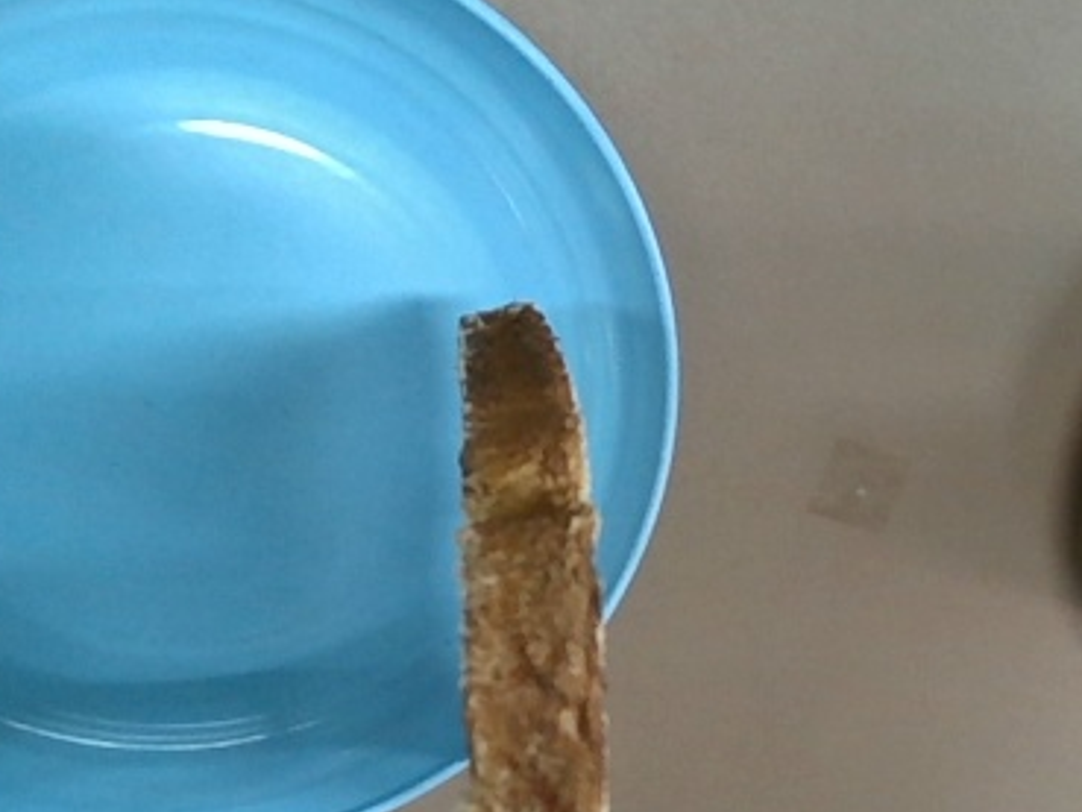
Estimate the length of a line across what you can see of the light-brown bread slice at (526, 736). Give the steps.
Real size ≈ 1.3 cm
Endpoints: (470, 736), (605, 738)
Size in the image = √((605 - 470)² + (738 - 736)²) = 135 px
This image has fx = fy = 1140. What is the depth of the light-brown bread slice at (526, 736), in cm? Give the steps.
Distance from the camera = focal length × real size / size in the image = 1140 × 1.3 / 135 = 11.0 cm
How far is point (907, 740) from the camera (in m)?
0.38
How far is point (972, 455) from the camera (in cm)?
34.5
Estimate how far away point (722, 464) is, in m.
0.31
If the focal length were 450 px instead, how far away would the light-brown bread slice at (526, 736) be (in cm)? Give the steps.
Distance from the camera = focal length × real size / size in the image = 450 × 1.3 / 135 = 4.3 cm
